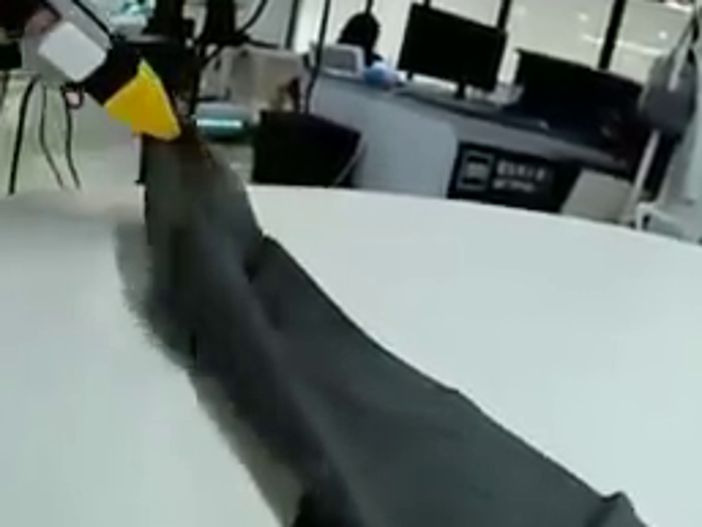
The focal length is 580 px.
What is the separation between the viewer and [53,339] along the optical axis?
0.210 meters

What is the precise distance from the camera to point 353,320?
27.1cm

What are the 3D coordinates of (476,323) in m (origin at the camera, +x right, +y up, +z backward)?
(0.066, -0.030, -0.298)

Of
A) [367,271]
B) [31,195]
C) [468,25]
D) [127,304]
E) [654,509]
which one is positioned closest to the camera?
[654,509]

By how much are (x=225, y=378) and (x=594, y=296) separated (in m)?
0.292

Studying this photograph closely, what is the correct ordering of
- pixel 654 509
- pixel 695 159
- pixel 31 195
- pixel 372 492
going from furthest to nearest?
pixel 695 159 → pixel 31 195 → pixel 654 509 → pixel 372 492

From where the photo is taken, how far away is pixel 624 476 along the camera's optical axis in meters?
0.199

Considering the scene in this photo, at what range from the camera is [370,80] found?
2.514 metres

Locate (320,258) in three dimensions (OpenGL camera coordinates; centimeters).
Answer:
(-1.7, 0.3, -33.8)

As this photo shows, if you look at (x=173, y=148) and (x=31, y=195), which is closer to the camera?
(x=173, y=148)

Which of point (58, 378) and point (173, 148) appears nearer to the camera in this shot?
point (58, 378)

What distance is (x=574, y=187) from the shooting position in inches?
85.05

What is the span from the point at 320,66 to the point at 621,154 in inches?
60.15

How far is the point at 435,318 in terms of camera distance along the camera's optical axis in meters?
0.293

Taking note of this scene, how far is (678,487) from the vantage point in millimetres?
199

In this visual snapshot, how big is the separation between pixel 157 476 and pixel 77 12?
0.706 feet

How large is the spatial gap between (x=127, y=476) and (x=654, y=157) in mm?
2474

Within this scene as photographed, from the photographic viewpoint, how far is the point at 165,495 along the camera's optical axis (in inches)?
5.78

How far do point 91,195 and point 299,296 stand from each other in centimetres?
22.1

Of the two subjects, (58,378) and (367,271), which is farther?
(367,271)

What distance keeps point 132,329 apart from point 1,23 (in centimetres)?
16.6

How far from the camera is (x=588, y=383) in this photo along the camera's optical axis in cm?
26.5

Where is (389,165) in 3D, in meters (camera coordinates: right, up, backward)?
(0.149, 0.386, -2.236)
